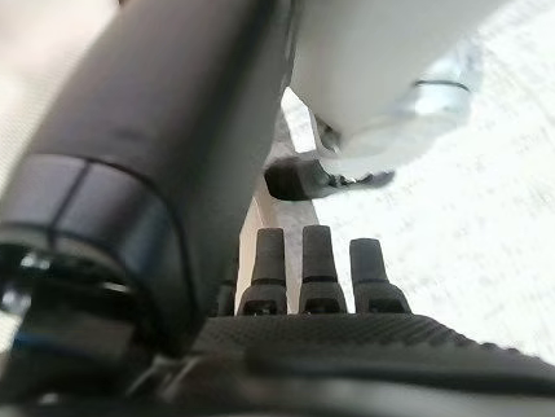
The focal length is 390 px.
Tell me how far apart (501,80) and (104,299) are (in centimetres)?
67.6

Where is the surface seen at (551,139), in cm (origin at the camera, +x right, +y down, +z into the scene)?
(39.1, -9.9, 58.1)

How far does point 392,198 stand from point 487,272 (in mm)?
170

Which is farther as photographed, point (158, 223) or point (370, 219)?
point (370, 219)

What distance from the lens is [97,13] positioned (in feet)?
1.39

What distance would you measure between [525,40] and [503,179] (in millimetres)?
203

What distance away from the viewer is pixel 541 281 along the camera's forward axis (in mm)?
576

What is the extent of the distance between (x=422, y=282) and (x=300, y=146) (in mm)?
287

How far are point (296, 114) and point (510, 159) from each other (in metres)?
0.33

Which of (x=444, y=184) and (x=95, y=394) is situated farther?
(x=444, y=184)

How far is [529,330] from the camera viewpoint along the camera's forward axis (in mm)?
577

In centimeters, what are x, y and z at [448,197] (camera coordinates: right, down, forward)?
(25.6, -1.6, 60.2)

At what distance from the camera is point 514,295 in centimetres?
58.1

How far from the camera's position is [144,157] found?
0.177 feet

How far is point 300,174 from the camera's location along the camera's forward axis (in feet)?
2.03

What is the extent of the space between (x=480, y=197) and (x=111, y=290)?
0.63 m

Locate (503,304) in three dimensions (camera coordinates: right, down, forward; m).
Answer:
(0.328, 0.140, 0.584)

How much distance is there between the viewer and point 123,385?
5.2 cm

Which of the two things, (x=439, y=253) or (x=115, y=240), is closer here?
(x=115, y=240)

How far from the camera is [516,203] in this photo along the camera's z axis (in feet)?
1.92

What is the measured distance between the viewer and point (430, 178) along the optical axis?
23.93 inches
